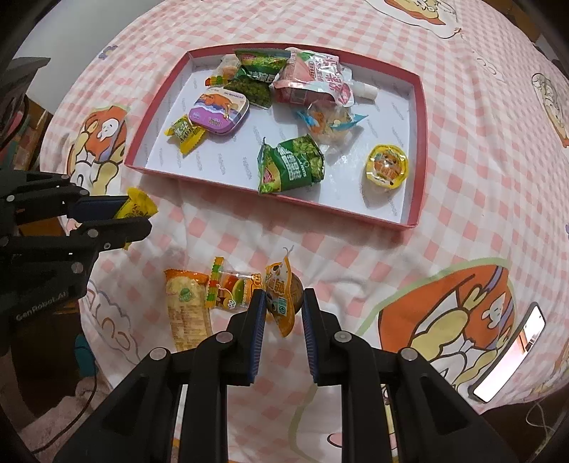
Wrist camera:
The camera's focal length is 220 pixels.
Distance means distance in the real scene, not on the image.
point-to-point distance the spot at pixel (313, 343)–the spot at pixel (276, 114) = 0.198 meters
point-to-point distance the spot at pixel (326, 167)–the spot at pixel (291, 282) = 0.117 meters
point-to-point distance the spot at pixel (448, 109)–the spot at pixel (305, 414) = 0.385 meters
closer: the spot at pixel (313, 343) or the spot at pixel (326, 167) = the spot at pixel (313, 343)
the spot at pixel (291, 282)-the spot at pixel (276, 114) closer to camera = the spot at pixel (291, 282)
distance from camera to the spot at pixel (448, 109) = 0.177 meters
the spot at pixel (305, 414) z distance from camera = 0.170 meters
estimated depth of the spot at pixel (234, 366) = 0.067 meters
